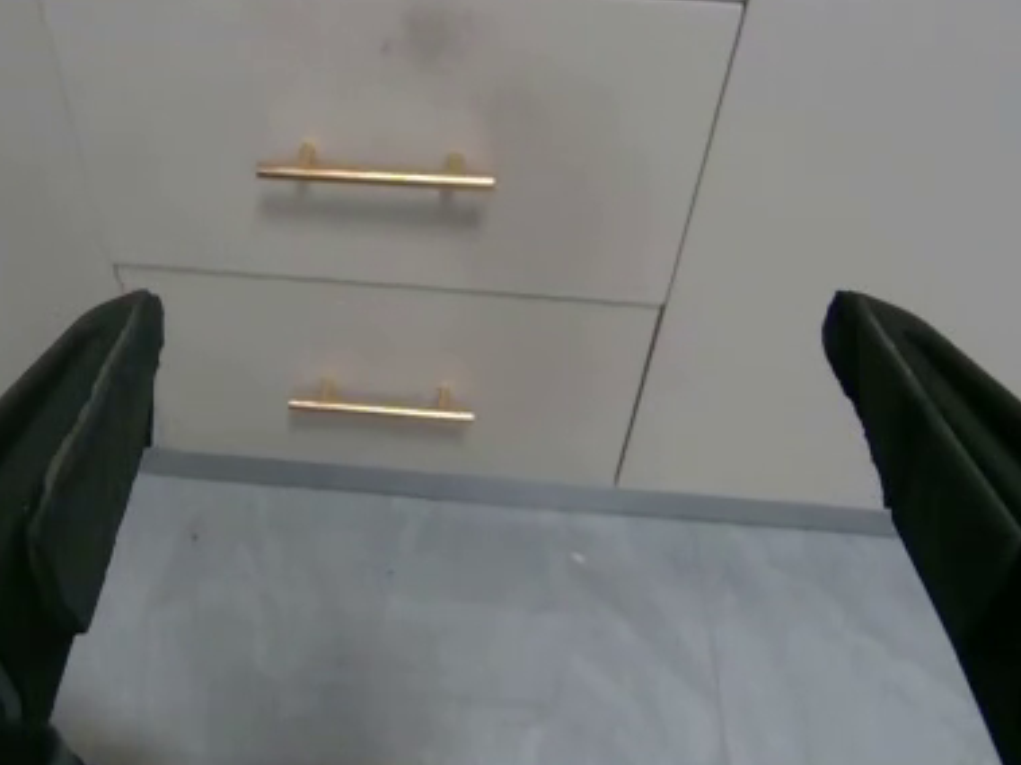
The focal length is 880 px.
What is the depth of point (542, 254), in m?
0.625
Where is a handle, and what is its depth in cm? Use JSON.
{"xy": [453, 179], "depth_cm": 56.6}
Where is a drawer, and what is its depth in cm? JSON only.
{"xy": [227, 65], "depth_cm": 53.6}
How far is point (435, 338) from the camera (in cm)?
69.2
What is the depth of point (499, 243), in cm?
62.0
